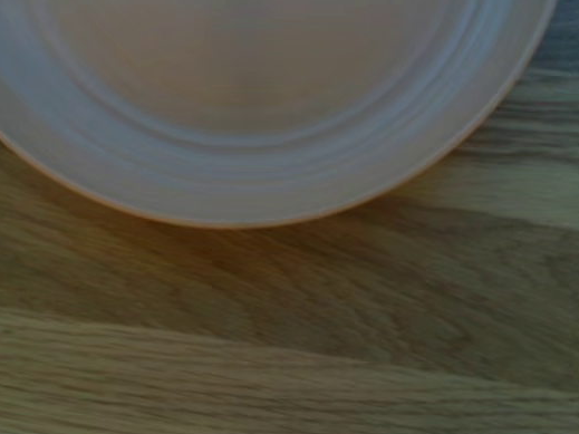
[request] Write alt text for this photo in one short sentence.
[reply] Part of a pale round plate rests on a wooden surface with visible grain.
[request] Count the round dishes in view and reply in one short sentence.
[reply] There is one round dish in view.
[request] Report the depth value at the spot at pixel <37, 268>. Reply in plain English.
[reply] The camera is 0.203 metres from the spot at pixel <37, 268>.
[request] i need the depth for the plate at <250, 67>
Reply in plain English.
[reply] The plate at <250, 67> sits about 0.201 metres away.
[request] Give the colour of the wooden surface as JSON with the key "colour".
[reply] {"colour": "brown"}
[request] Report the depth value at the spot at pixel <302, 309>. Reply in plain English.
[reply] About 0.197 metres from the camera.
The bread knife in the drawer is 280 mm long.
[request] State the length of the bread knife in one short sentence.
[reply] The bread knife is 280 mm long.
